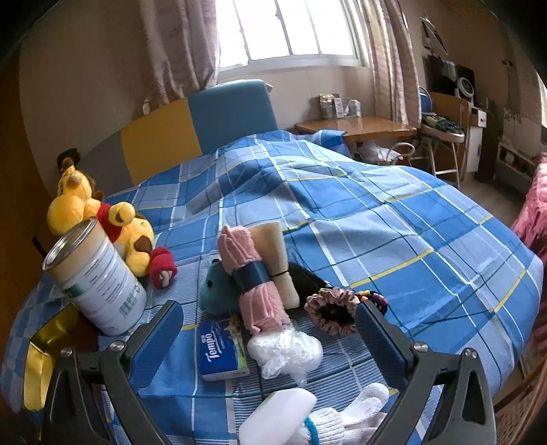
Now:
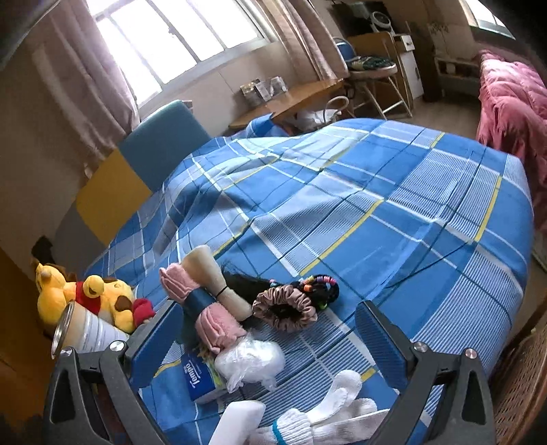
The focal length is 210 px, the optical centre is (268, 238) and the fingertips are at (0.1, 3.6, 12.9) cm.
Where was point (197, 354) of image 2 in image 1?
[224, 326]
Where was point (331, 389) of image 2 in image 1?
[359, 398]
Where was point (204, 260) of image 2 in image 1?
[278, 236]
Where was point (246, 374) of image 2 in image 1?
[288, 363]
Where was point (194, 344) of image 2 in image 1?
[225, 315]
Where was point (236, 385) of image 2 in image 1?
[276, 372]
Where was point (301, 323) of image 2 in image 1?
[349, 330]
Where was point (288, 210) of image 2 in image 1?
[350, 225]
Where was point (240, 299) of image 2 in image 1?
[293, 287]
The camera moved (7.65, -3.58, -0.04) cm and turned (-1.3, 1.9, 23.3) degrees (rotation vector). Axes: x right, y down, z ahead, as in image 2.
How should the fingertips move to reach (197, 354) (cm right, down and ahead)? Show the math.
Same point in image 1: (224, 326)
Lens distortion: too large to triangulate
Estimated depth ≈ 23.0 cm
Right of the camera ≈ -9.3 cm
Down from the camera ≈ 14.8 cm
Offset = (right, down, depth) - fingertips = (-9.3, 14.8, 23.0) - (0.1, 3.6, 12.9) = (-9.4, 11.2, 10.1) cm
Is that point where the fingertips would close? no
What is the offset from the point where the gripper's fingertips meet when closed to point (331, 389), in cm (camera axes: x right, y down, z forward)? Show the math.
Same point in image 1: (359, 398)
Lens distortion: too large to triangulate
Estimated depth ≈ 15.1 cm
Right of the camera ≈ 5.8 cm
Down from the camera ≈ 13.9 cm
Offset = (right, down, depth) - fingertips = (5.8, 13.9, 15.1) - (0.1, 3.6, 12.9) = (5.7, 10.3, 2.2) cm
Is that point where the fingertips would close? no
